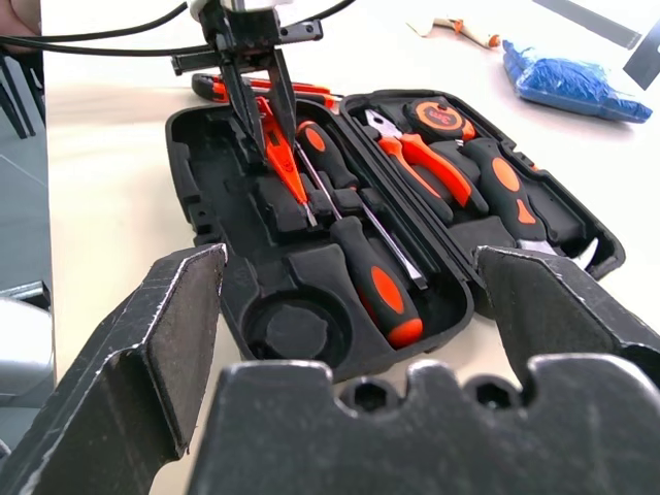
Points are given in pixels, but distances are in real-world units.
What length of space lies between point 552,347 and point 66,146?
342mm

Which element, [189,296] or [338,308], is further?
[338,308]

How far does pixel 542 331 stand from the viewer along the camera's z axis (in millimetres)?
74

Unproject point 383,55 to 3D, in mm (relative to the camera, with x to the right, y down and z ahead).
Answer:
(76, -251, 538)

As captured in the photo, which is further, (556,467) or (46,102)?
(46,102)

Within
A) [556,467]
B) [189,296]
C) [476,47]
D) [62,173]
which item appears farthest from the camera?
[476,47]

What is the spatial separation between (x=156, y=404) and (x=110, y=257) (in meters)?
0.211

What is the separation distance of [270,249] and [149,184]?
0.351 feet

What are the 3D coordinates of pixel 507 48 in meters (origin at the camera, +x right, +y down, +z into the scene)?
(0.246, -0.265, 0.547)

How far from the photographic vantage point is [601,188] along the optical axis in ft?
1.338

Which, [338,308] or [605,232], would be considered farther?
[605,232]

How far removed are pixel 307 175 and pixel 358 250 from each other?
0.084m

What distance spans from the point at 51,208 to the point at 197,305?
24.0 centimetres

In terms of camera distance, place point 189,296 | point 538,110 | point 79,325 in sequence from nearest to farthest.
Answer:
point 189,296 → point 79,325 → point 538,110

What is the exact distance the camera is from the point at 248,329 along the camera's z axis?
208 millimetres

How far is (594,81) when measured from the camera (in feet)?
1.568

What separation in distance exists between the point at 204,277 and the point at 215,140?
10.37 inches

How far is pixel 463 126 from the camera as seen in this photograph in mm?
381

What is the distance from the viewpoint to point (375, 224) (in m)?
0.279

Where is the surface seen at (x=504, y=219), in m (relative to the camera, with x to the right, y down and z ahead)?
(0.132, -0.019, 0.299)

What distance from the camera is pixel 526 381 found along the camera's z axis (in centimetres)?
5.1

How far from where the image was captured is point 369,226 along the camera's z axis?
28.3 cm

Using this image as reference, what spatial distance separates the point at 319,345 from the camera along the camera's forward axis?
8.33 inches
